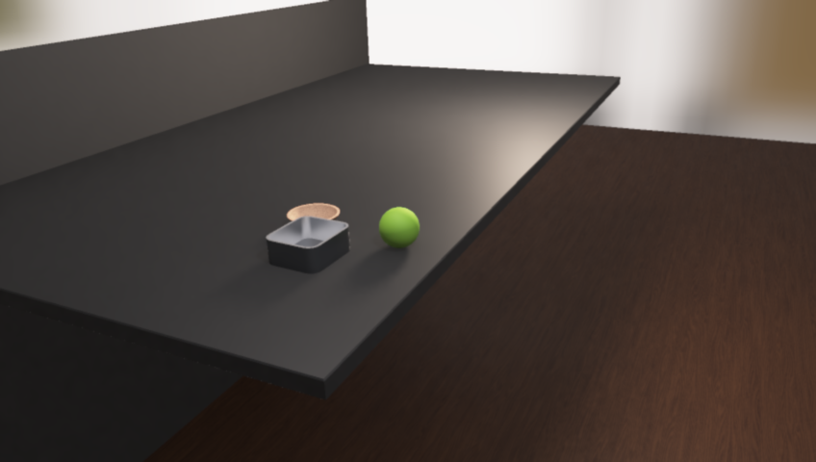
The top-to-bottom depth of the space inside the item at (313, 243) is 3.9 cm.
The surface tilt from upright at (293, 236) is 0°.
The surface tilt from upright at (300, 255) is 0°.
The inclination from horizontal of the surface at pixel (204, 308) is 0°.
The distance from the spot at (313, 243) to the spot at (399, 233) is 15.8 cm.
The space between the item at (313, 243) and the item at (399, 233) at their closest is 4.9 cm.
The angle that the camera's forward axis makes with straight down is 67°.
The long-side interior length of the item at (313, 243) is 10.2 cm.
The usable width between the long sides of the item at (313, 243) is 9.1 cm.
